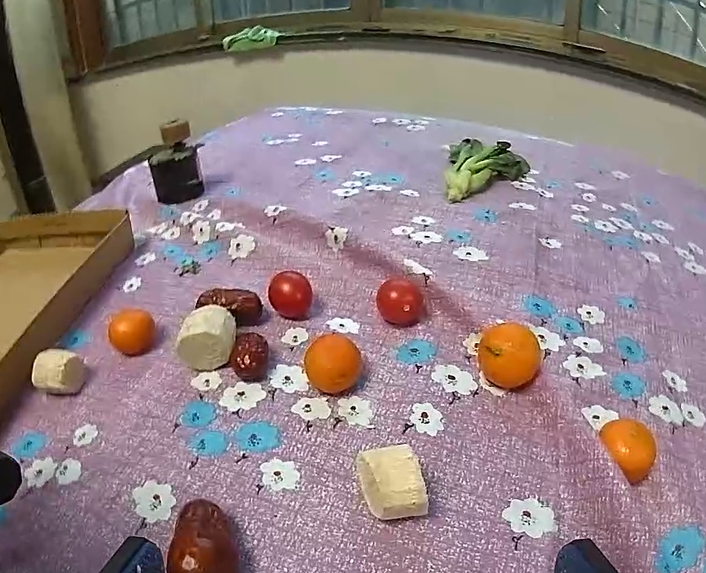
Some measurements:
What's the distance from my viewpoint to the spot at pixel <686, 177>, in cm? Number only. 109.5
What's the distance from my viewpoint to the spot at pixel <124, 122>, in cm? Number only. 184.5
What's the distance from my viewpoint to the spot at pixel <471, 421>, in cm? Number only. 24.3
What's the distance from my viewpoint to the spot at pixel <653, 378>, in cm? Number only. 26.8
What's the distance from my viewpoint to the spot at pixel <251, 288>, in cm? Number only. 35.6
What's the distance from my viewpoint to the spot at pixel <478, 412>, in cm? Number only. 24.8
